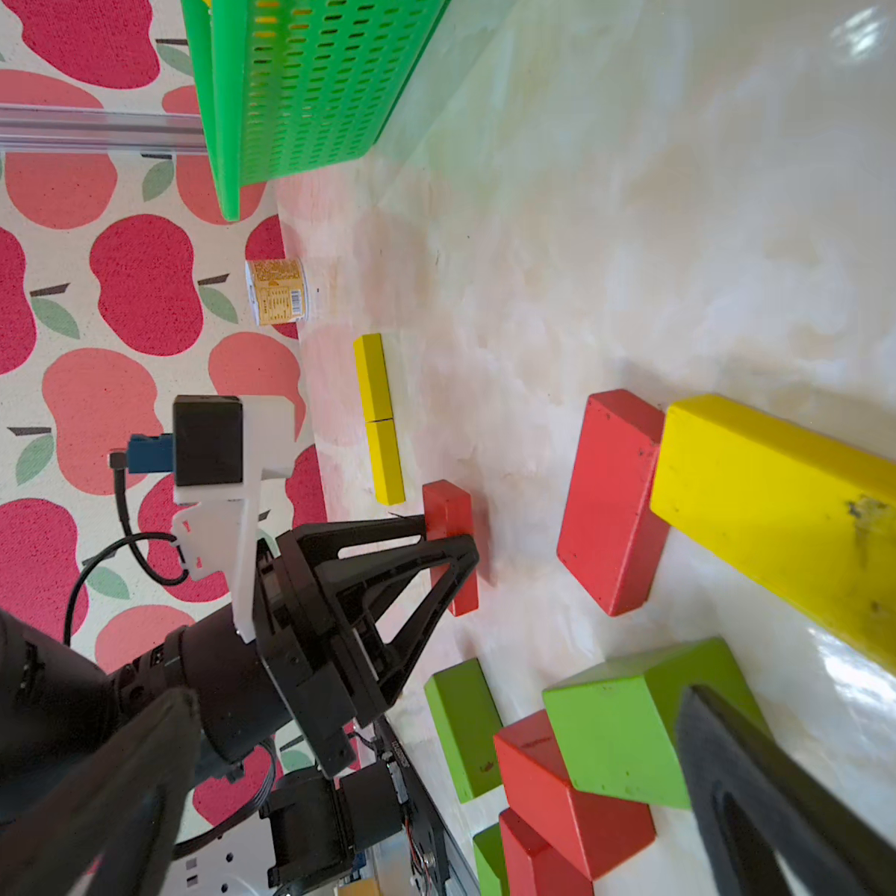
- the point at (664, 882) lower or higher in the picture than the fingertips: lower
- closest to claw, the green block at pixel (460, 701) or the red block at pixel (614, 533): the red block
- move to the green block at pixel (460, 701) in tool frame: 0.015 m right, then 0.169 m down, then 0.130 m forward
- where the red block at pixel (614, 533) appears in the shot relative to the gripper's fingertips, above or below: above
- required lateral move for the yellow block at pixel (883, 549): right
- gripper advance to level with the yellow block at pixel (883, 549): 1 centimeter
